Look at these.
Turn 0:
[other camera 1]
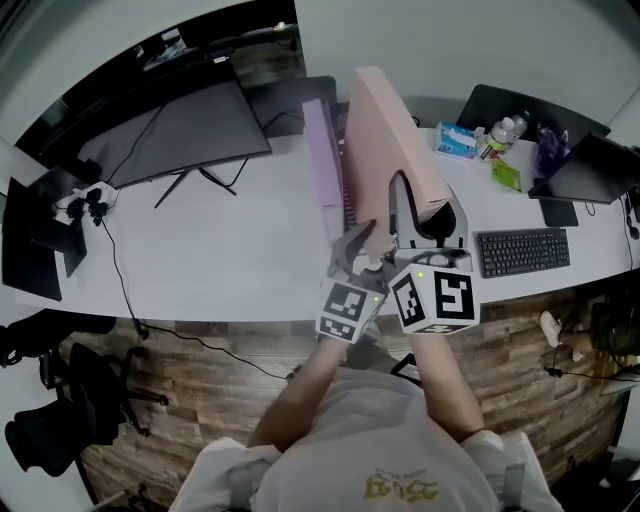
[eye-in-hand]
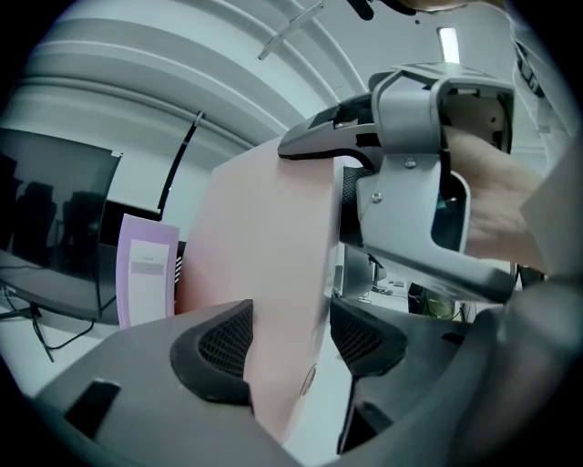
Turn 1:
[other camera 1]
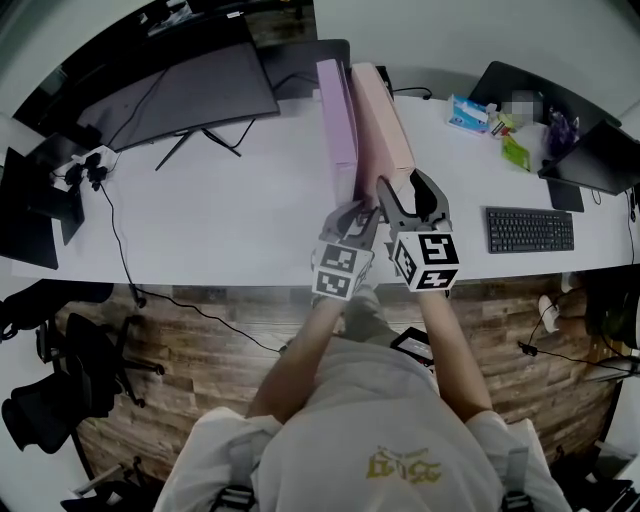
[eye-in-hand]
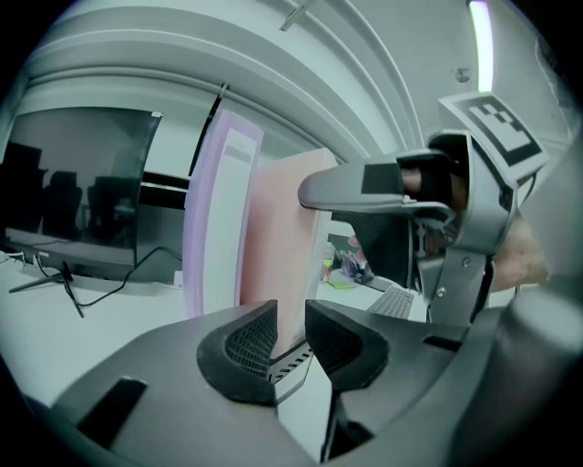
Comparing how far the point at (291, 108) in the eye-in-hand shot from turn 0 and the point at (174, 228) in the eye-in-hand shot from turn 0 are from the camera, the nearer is the point at (174, 228) in the eye-in-hand shot from turn 0.
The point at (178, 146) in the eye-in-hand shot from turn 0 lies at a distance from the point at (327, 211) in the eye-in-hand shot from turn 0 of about 89.1 centimeters.
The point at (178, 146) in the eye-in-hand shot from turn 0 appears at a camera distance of 53.5 centimeters.
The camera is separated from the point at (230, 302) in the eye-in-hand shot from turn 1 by 9.7 centimeters.
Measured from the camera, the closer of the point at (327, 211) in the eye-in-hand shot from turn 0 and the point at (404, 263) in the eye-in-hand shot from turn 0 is the point at (404, 263) in the eye-in-hand shot from turn 0.
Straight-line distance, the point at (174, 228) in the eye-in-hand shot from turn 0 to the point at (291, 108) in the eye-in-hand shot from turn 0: 108.4 centimeters.
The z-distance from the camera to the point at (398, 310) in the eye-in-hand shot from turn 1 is 37.9 centimeters.
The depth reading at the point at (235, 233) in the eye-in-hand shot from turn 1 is 9.4 centimeters.
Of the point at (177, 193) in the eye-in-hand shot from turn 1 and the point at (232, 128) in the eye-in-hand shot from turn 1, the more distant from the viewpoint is the point at (177, 193) in the eye-in-hand shot from turn 1.
